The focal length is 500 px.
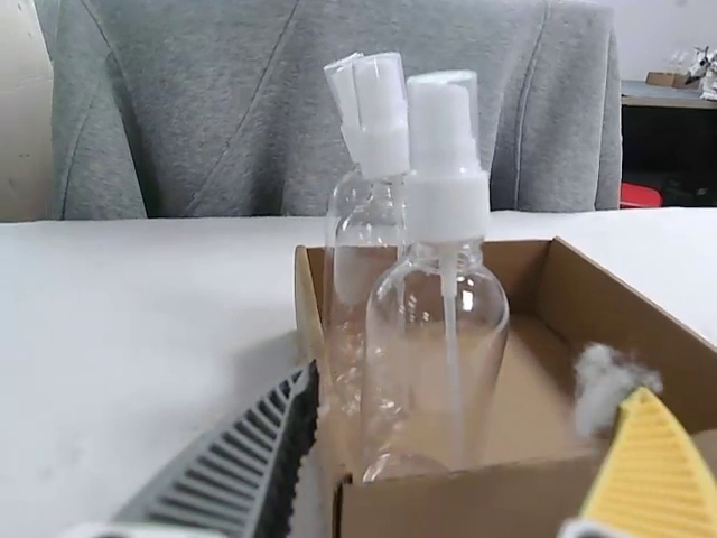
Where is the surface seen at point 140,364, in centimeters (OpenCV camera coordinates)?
(-11.9, 5.1, 27.6)

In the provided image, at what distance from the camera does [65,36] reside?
408 millimetres

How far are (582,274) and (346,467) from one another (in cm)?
19.8

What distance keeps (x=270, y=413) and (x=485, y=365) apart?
0.072 meters

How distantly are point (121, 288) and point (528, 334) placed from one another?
27.3 cm

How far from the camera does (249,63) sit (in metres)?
0.417

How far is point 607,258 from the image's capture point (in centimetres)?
42.6

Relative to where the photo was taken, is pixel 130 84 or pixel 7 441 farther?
pixel 130 84

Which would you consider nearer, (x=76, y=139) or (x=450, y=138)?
(x=450, y=138)

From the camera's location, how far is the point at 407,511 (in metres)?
0.132

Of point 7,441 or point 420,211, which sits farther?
point 7,441

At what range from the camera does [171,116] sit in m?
0.443

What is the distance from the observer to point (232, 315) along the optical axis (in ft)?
1.063

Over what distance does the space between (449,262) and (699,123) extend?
82.53 inches

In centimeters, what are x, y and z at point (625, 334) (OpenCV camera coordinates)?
(13.0, 3.1, 24.8)

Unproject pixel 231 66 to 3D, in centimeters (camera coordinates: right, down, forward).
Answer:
(-10.6, -16.8, 41.8)

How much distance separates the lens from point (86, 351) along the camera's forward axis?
28.5cm

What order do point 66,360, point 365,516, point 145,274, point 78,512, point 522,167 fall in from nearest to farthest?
point 365,516 → point 78,512 → point 66,360 → point 145,274 → point 522,167

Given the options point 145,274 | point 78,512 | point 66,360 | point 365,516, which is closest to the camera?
point 365,516

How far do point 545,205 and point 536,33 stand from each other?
0.550ft

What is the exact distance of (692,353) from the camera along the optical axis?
0.687 feet

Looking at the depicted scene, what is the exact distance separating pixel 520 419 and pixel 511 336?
2.76 inches

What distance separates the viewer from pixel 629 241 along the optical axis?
458 millimetres
